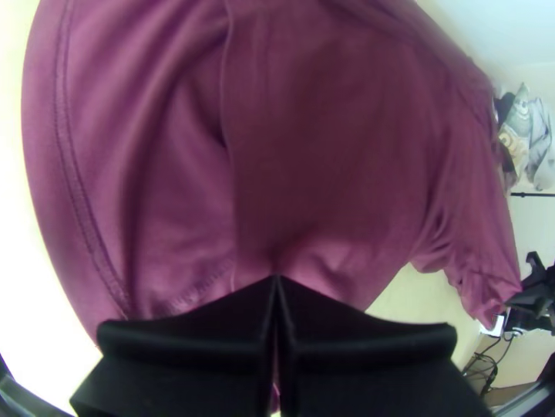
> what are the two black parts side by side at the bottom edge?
gripper fingers
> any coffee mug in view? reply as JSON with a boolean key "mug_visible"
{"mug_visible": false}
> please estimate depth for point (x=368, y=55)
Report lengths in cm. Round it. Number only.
16
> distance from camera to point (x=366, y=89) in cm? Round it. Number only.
16
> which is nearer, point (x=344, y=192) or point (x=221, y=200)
point (x=221, y=200)
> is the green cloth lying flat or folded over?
It's maroon, not green, and it's folded over
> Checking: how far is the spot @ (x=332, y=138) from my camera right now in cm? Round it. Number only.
14
